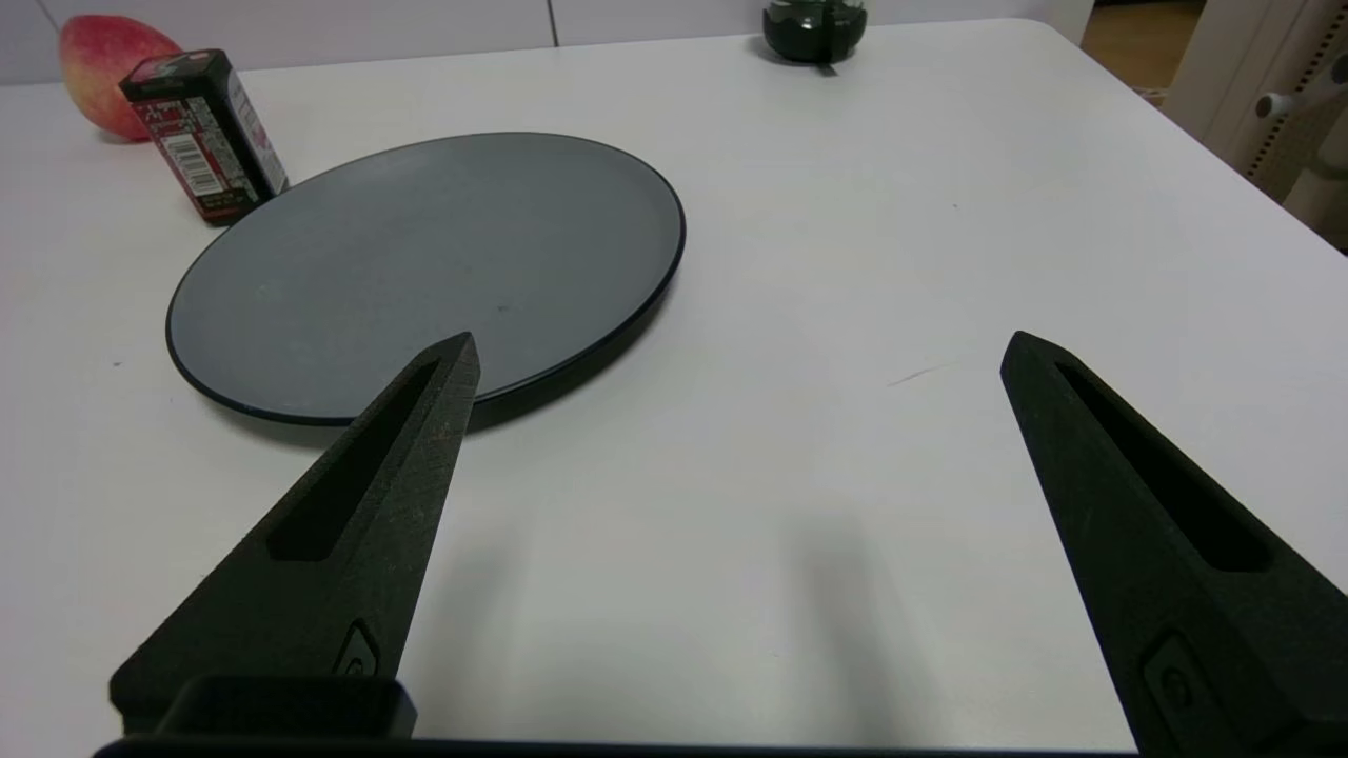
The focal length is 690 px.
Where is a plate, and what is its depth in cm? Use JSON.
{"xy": [422, 264], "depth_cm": 33.9}
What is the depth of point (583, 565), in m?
0.224
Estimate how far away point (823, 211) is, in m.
0.370
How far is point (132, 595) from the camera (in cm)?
22.6
